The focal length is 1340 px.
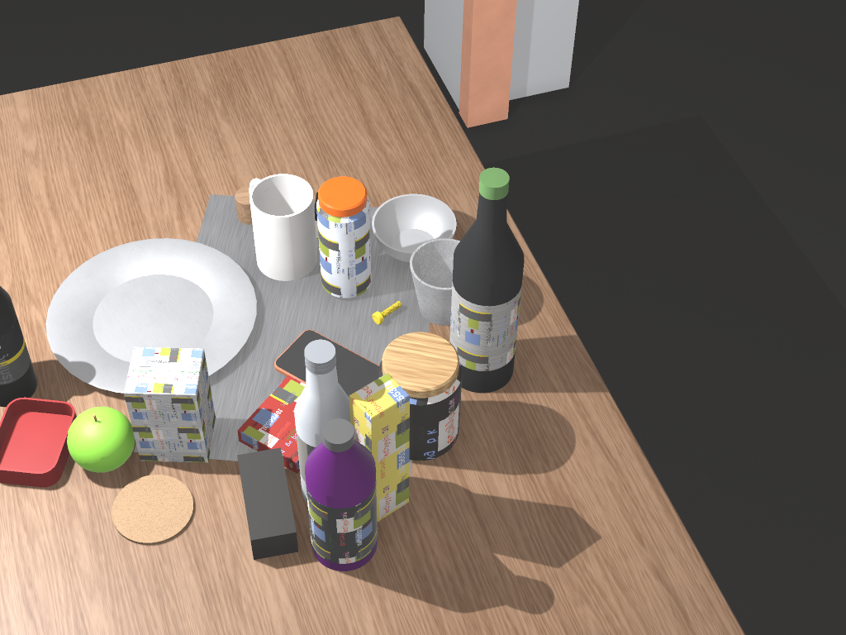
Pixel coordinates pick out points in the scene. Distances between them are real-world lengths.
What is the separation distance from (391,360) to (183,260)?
0.39 meters

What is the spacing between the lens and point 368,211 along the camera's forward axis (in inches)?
61.34

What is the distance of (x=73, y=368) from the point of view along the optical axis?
5.085 feet

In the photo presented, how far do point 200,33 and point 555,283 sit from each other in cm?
121.7

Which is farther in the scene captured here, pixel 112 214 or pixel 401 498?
pixel 112 214

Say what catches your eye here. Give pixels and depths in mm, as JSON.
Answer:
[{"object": "coaster", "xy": [153, 509], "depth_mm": 1435}, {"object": "tray", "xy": [35, 441], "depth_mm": 1494}]

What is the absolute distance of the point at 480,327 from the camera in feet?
4.81

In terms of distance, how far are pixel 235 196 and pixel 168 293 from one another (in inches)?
6.25

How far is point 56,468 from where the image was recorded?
1.45m

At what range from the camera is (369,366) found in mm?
1564

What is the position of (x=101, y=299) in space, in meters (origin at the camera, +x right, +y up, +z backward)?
(-0.392, 0.022, -1.634)

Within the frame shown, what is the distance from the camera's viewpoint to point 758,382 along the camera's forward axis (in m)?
2.71

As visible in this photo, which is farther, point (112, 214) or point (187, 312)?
point (112, 214)

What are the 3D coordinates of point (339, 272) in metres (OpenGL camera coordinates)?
(-0.100, 0.054, -1.605)

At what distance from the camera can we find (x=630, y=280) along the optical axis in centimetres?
288.8

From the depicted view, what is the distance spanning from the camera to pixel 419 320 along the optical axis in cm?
162.4

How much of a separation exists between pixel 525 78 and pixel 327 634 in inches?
83.79

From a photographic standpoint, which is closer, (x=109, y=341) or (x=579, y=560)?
(x=579, y=560)
